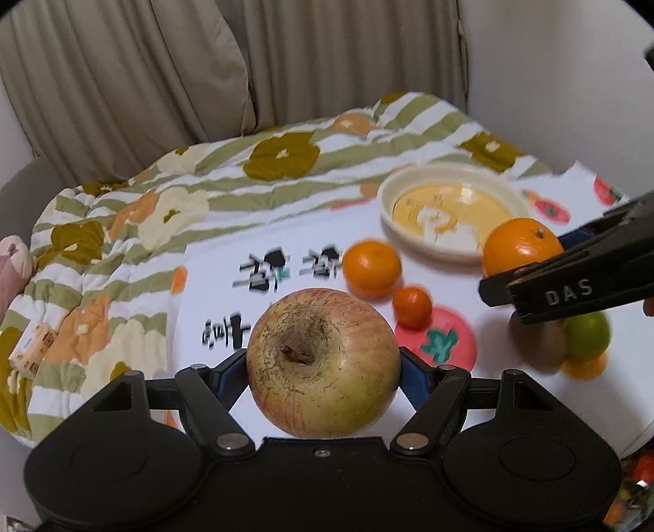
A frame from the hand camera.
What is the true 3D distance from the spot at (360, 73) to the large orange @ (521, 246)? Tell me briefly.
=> About 135.0 cm apart.
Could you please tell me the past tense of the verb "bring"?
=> Brought
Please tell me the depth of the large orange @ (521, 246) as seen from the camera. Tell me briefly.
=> Its depth is about 15.3 cm.
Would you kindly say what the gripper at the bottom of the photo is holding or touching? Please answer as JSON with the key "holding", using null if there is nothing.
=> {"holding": "apple"}
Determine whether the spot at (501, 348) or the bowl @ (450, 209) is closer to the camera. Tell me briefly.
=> The nearer one is the spot at (501, 348).
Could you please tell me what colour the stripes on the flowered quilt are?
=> The stripes on the quilt are green and white.
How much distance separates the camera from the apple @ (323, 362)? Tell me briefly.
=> That's 11.4 cm.
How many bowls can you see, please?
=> Just one bowl
